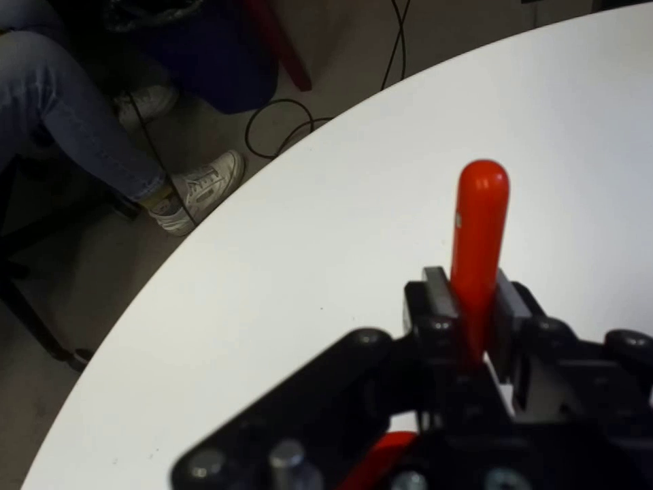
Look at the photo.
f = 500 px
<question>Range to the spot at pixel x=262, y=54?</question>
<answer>128 centimetres</answer>
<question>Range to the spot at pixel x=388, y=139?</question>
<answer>35 centimetres</answer>
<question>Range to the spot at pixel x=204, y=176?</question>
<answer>128 centimetres</answer>
